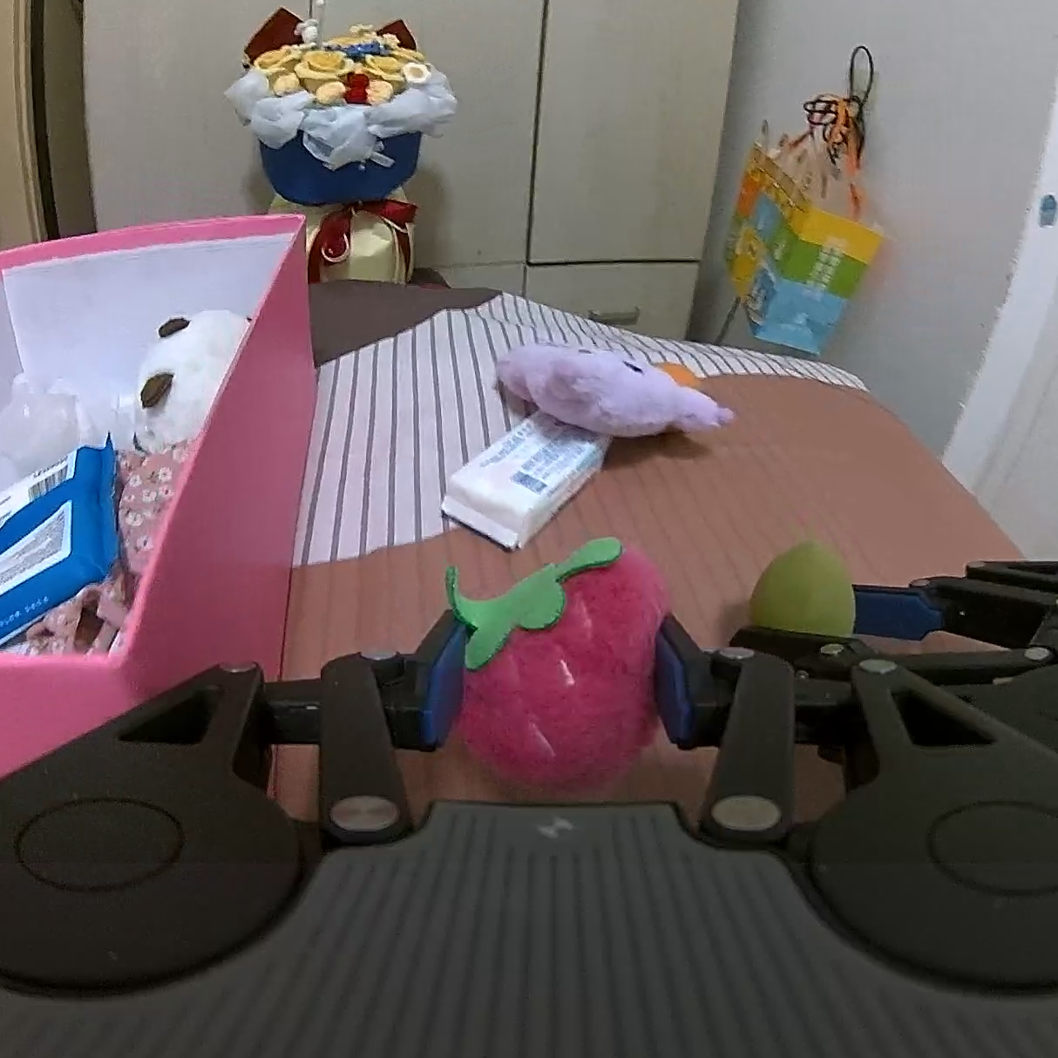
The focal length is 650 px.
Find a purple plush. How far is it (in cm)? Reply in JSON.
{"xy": [609, 393], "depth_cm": 30.0}
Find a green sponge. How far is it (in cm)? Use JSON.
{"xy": [803, 590], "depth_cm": 21.5}
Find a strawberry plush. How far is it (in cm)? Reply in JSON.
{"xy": [560, 653], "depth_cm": 13.1}
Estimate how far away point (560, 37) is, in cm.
85.9
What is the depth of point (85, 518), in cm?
20.7
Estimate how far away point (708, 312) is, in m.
1.229
